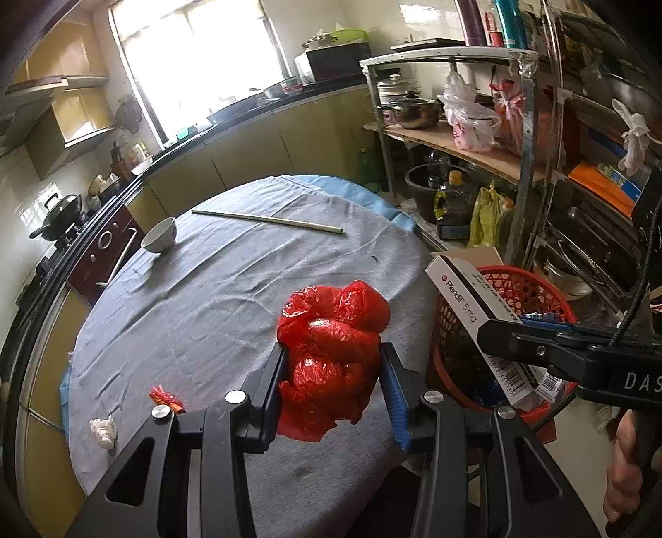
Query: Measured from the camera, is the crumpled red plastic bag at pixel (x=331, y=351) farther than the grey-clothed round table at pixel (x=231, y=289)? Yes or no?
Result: No.
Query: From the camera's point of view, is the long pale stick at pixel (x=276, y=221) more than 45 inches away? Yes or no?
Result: No.
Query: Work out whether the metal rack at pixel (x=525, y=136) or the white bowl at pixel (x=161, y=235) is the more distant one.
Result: The white bowl.
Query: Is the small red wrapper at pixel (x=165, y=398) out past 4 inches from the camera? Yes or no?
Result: Yes.
